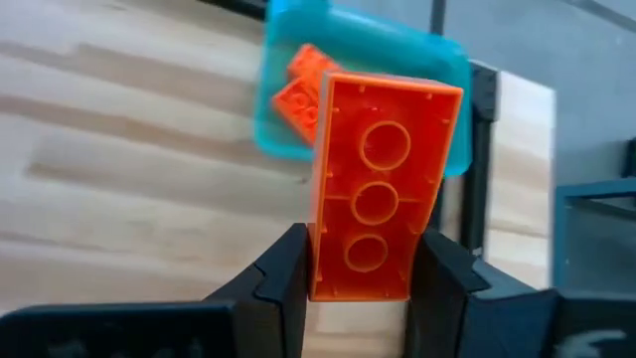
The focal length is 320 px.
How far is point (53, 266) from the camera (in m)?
0.237
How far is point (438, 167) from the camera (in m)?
0.086
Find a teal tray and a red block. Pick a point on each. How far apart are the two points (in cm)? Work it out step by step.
Teal tray: pixel (436, 70), depth ≈ 32.8 cm
Red block: pixel (379, 189), depth ≈ 8.9 cm
Difference across the image ≈ 15.2 cm
Depth difference = 32.8 − 8.9 = 23.9 cm
Total distance = √(difference across the image² + depth difference²) = √(15.2² + 23.9²) = 28.3 cm
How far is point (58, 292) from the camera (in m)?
0.236
